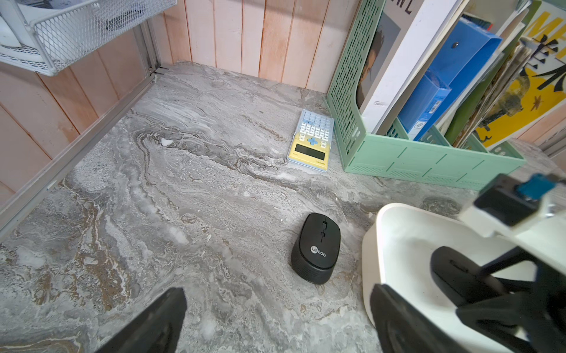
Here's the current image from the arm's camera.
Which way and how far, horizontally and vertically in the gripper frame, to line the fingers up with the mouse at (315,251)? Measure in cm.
Right: 4.7 centimeters, down: 10.0 centimeters.
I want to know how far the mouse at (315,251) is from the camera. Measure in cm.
~25.0 centimeters.
